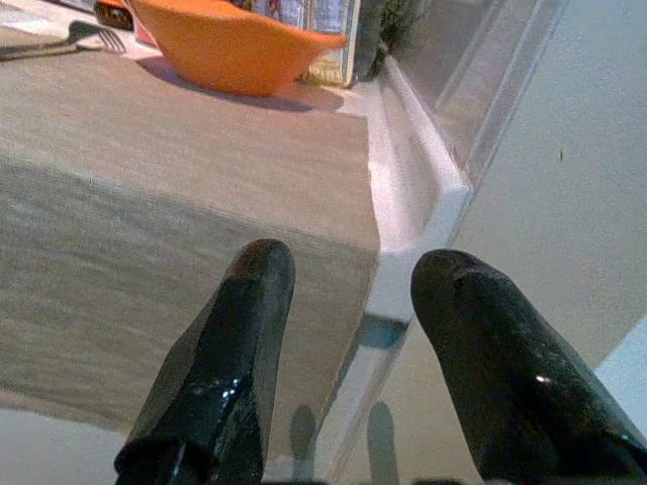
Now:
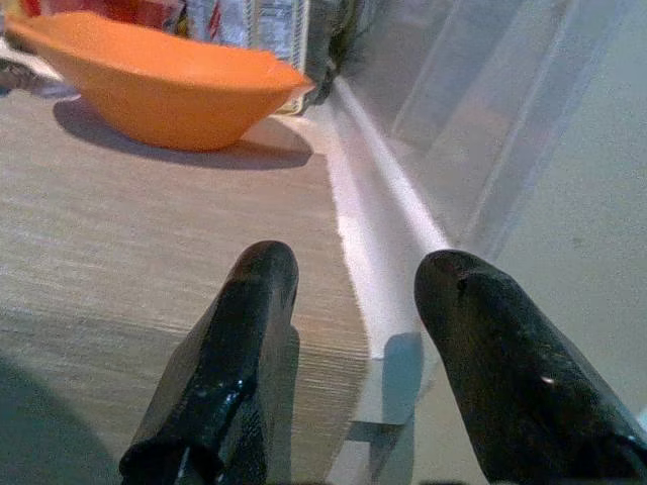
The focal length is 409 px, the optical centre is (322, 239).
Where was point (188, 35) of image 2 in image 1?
[251, 10]
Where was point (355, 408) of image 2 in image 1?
[367, 298]
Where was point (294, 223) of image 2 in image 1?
[331, 163]
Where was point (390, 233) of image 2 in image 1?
[412, 169]
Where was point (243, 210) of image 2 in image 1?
[287, 149]
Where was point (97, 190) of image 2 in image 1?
[169, 123]
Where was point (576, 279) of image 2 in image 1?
[561, 191]
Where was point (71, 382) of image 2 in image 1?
[145, 252]
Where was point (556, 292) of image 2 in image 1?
[543, 203]
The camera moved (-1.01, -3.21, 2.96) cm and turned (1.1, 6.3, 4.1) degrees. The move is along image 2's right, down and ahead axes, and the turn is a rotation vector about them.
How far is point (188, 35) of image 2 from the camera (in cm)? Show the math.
Same point in image 1: (251, 10)
Lens distortion: small
Without the rotation = (251, 10) rotated by (-1.1, -6.3, -4.1) degrees = (188, 21)
Disparity in y = 21 - 35 = -14 px
Pixels from centre = 21 - 239 = -218 px
Depth = (focal length · move down - pixels from centre · move ahead) / disparity = (409 · (-3.21) - (-218) · 2.96) / (-14) = (-1312.89 - (-645.28)) / (-14) = -667.61 / (-14) = 47.7 cm
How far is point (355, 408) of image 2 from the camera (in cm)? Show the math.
Same point in image 1: (367, 298)
Lens distortion: small
Without the rotation = (367, 298) rotated by (-1.1, -6.3, -4.1) degrees = (326, 304)
Disparity in y = 304 - 408 = -104 px
Pixels from centre = 304 - 239 = 65 px
Depth = (focal length · move down - pixels from centre · move ahead) / disparity = (409 · (-3.21) - 65 · 2.96) / (-104) = (-1312.89 - 192.4) / (-104) = -1505.29 / (-104) = 14.5 cm
